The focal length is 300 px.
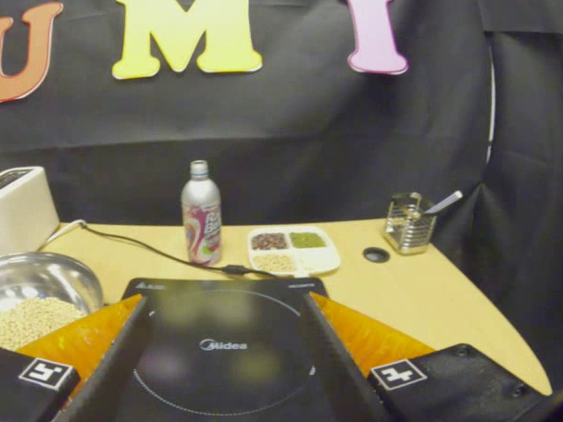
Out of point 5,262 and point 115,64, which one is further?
point 115,64

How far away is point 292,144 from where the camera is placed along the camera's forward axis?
28.42 inches

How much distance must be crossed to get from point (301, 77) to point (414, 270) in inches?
21.64

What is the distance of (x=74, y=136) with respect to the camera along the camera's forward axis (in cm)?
59.0

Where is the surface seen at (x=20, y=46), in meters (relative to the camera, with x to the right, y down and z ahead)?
(-0.650, -0.481, 0.419)

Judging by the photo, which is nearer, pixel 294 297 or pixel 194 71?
pixel 294 297

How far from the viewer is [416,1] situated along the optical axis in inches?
22.83

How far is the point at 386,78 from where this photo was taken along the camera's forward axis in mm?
677

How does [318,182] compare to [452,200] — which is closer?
[452,200]

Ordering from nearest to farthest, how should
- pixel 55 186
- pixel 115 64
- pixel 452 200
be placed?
pixel 452 200, pixel 115 64, pixel 55 186

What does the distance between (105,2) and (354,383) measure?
0.887m

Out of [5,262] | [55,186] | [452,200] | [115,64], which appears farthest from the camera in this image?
[55,186]

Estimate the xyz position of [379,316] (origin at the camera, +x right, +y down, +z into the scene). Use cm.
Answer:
(14.9, 17.4, 39.6)

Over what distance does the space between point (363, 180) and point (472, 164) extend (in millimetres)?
410

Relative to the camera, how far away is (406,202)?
589 millimetres

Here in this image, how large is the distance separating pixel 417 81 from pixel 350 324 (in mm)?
803

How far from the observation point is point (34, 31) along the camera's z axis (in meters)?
0.416

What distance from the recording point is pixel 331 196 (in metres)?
0.798

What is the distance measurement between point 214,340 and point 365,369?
0.827ft

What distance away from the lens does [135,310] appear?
0.399 feet

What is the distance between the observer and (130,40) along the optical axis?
1.777ft

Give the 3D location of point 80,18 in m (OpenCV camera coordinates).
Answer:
(-0.477, -0.547, 0.459)

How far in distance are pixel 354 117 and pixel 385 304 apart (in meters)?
0.522
